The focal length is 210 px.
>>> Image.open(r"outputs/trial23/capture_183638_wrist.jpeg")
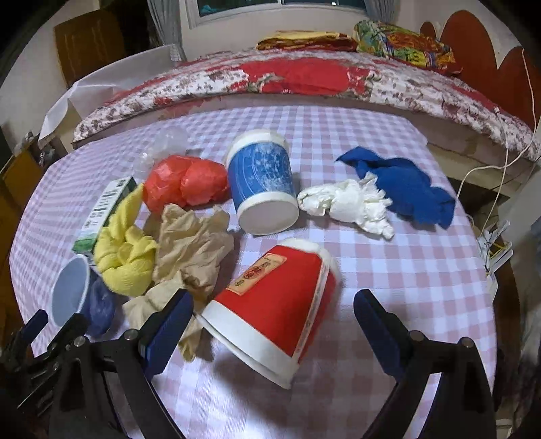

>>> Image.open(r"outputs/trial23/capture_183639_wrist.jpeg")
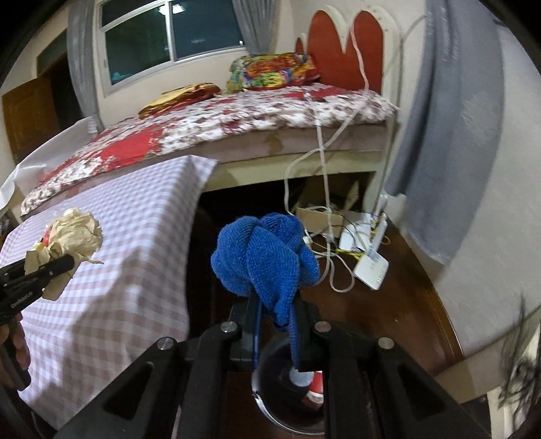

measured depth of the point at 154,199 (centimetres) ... 39
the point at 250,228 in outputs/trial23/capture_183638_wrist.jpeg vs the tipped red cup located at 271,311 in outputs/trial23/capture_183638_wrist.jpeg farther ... point at 250,228 in outputs/trial23/capture_183638_wrist.jpeg
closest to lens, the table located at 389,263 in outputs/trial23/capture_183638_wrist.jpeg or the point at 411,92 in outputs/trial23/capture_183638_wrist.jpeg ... table located at 389,263 in outputs/trial23/capture_183638_wrist.jpeg
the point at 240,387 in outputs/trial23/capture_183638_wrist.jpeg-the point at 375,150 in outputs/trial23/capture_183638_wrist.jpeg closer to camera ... point at 240,387 in outputs/trial23/capture_183638_wrist.jpeg
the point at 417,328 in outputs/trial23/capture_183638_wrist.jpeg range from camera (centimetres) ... 12
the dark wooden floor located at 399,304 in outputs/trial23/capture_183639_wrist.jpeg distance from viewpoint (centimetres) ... 61
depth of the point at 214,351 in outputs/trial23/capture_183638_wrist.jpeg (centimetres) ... 14
